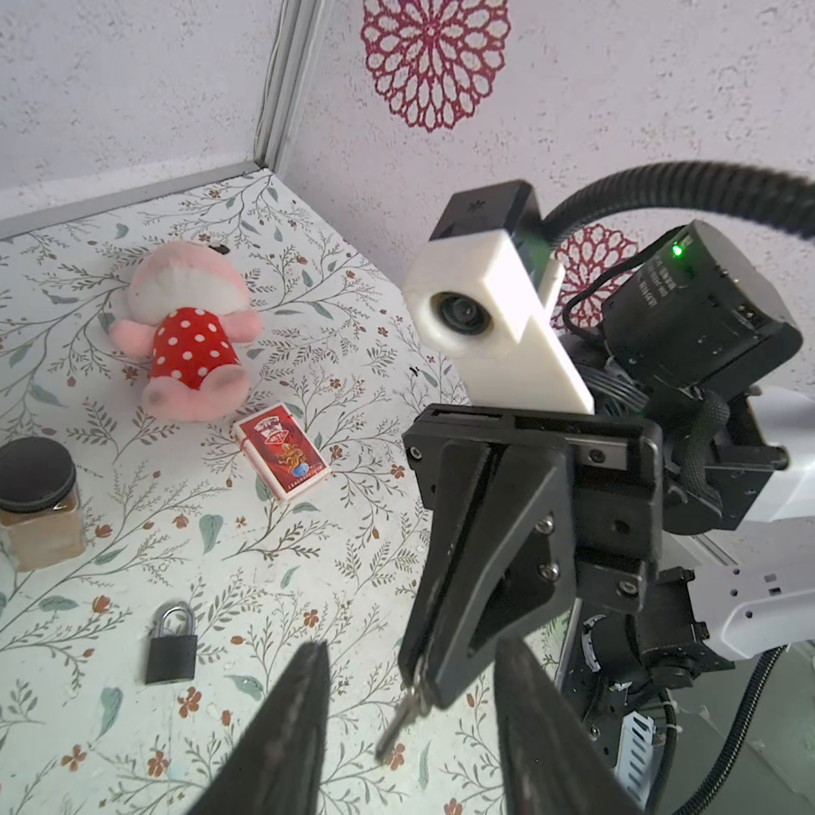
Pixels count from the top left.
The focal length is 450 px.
If you stood opposite the camera facing the lens, which side is the black lock at [171, 644] on, right or left?
right
If objects are stored in an array ordered by image column, with index 0 at the left, which gets index 0: the jar at [32, 501] or the plush toy at [187, 331]?
the jar
After a quarter turn to the left, which edge would the black lock at [171, 644] be closer to, the bottom or top?
bottom
In top-left-origin pixel coordinates, would checking whether the y of the plush toy at [187, 331] exceeds the y of the black lock at [171, 644] return true?
no
Cutting away the image from the bottom up, is the black lock at [171, 644] gone before the plush toy at [187, 331]?
yes
If the plush toy at [187, 331] were pushed to the left in the image, would it end up nearer the photo's centre?
no
